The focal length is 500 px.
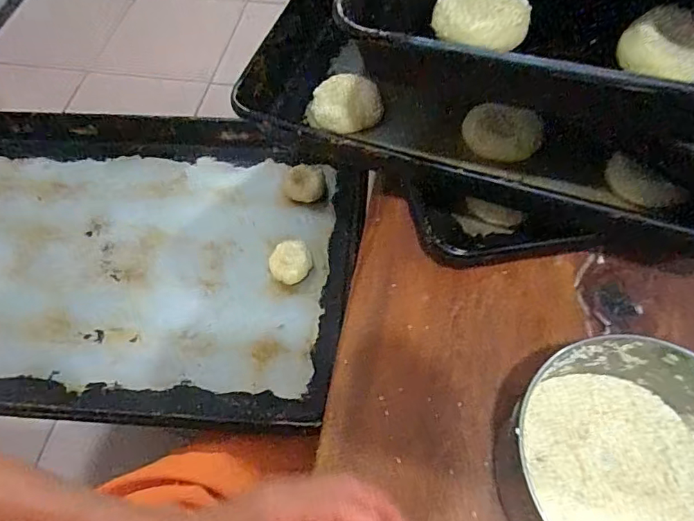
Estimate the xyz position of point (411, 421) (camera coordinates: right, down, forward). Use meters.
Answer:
(0.046, 0.116, 0.357)

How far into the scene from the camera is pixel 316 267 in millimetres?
611

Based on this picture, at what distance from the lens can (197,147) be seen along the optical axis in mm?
709

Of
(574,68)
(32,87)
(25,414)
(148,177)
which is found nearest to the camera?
(574,68)

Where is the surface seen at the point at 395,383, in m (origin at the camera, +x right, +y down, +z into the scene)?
(0.036, 0.092, 0.371)

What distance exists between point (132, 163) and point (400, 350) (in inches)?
20.41

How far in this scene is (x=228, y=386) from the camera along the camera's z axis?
1.791ft

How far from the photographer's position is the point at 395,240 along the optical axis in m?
0.433

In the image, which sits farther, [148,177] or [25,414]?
[148,177]

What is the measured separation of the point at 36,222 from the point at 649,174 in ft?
2.329

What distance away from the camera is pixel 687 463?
32.0 centimetres

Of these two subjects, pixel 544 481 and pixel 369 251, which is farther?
pixel 369 251

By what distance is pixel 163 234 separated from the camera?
66.2 cm

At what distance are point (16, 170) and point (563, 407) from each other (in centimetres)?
76.9

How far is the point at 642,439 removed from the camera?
33.3cm

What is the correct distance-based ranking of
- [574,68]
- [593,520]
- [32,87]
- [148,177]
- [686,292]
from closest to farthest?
[574,68] < [593,520] < [686,292] < [148,177] < [32,87]

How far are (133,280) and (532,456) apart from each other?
19.36 inches

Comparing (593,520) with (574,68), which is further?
(593,520)

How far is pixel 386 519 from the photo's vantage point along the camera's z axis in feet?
0.889

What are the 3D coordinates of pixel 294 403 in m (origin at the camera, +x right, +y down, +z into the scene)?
(-0.056, 0.152, 0.530)

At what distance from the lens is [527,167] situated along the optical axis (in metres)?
0.414

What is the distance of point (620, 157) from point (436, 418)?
0.792ft

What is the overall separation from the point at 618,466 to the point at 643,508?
1.04 inches
